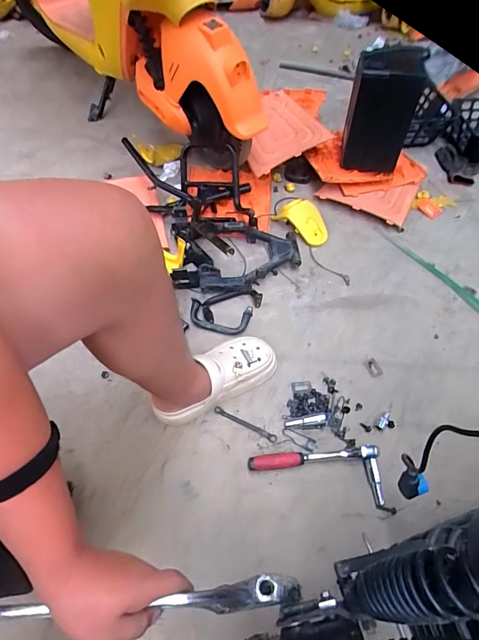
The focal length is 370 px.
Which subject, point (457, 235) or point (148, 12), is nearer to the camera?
point (148, 12)

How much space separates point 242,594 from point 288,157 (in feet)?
3.679

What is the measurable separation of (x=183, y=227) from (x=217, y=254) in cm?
11.7

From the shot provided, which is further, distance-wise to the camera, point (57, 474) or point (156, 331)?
point (156, 331)

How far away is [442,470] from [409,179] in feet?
2.886

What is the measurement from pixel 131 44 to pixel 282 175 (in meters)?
0.566

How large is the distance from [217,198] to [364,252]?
0.451 m

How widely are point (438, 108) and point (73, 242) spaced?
150.3cm

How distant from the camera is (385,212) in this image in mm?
1128

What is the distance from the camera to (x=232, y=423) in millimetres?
760

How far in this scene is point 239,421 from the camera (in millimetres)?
762

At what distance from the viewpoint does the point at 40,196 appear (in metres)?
0.327

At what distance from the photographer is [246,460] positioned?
721mm

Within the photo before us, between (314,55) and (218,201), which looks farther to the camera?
(314,55)

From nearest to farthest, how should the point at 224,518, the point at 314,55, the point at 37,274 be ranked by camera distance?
1. the point at 37,274
2. the point at 224,518
3. the point at 314,55

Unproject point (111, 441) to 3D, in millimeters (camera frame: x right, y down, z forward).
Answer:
(-252, 238, 734)

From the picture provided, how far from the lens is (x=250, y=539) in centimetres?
64.5

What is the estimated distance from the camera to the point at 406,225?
1.108 meters

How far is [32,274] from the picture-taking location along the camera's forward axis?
1.063 ft

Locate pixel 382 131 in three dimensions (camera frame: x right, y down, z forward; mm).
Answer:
(417, -551, 1090)

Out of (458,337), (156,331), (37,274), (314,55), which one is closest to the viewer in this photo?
(37,274)

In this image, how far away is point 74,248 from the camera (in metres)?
0.326

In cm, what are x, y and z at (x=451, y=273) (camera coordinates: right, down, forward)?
(56.8, -12.4, 100.0)
